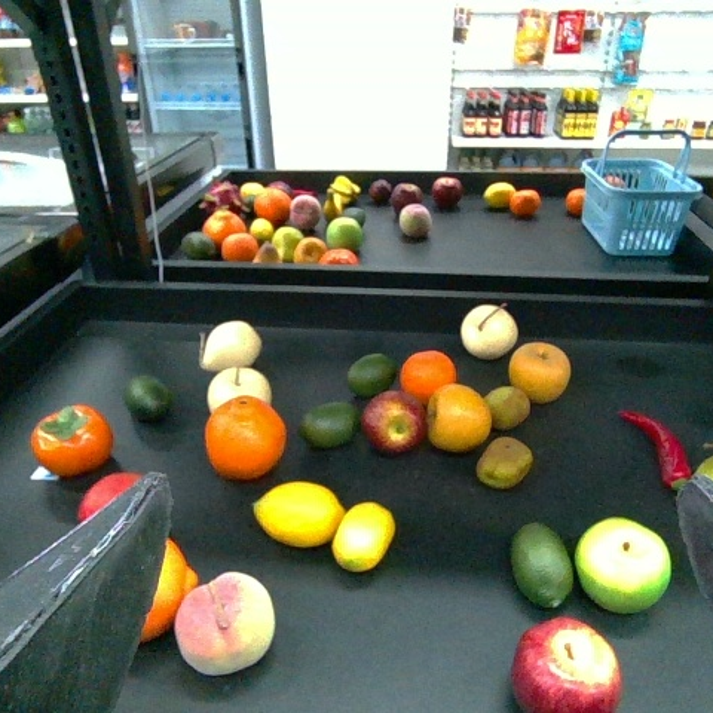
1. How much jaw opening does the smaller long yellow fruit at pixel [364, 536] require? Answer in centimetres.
5.6 centimetres
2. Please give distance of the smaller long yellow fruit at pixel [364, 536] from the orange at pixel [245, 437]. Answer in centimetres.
19.1 centimetres
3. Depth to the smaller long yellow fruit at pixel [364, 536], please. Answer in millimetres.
591 millimetres
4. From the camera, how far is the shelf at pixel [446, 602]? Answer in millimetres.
575 millimetres
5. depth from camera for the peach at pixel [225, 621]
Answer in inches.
19.4 inches
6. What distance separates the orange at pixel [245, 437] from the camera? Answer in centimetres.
68.8 centimetres
